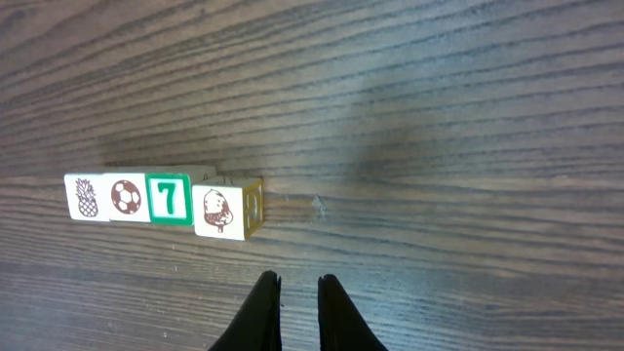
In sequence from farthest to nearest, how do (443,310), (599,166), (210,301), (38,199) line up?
(38,199), (210,301), (443,310), (599,166)

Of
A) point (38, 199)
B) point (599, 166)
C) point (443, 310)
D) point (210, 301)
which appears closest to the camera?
point (599, 166)

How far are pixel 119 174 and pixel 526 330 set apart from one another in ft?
0.80

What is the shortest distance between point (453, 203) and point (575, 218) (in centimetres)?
5.7

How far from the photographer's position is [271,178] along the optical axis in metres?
0.19

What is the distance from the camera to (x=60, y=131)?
0.23 metres

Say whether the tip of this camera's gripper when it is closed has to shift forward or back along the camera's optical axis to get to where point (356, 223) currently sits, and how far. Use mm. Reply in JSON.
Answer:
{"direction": "forward", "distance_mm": 90}

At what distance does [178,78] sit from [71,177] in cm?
8.9

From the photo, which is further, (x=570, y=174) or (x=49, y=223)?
(x=49, y=223)

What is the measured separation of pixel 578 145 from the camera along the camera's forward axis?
151 mm

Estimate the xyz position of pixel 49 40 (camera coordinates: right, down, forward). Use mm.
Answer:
(-179, -92, 215)

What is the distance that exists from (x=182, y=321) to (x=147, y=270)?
4.5 centimetres

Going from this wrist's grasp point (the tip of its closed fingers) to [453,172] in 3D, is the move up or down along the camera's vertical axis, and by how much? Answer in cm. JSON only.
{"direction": "up", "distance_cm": 3.6}

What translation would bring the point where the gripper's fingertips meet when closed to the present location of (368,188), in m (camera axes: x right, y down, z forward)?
(0.034, -0.026, 0.085)

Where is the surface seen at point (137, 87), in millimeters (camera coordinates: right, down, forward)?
(-111, -56, 205)

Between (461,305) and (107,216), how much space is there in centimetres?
21.5

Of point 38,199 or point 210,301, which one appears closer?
point 210,301

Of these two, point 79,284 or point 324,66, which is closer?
point 324,66

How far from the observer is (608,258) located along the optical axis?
156 millimetres

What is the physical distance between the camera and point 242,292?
21.2cm

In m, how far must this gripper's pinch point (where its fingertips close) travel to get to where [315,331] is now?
0.13

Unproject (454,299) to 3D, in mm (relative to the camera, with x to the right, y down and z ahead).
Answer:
(83, 71, 178)

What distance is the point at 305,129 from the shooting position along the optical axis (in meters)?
0.18

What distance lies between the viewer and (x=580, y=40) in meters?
0.14

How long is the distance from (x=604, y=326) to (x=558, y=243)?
4.9 centimetres

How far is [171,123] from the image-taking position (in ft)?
0.67

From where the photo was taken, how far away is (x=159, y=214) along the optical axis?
18.1 centimetres
